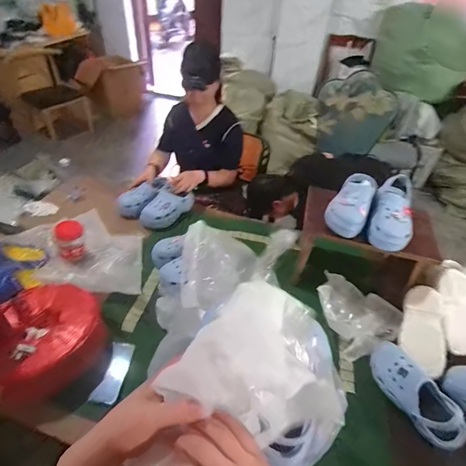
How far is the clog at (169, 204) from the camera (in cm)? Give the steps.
Opposite edges: (190, 193), (158, 230)
Real span ≈ 20.9 cm
Apparent span = √((190 - 158)² + (230 - 193)²) = 49 px
Focal length ≈ 320 px
Distance = focal length · real span / apparent span = 320 · 20.9 / 49 = 136.5 cm
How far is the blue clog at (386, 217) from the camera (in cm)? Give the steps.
Opposite edges: (392, 176), (392, 252)
Real span ≈ 23.0 cm
Apparent span = 252 - 176 = 76 px
Distance = focal length · real span / apparent span = 320 · 23.0 / 76 = 96.8 cm
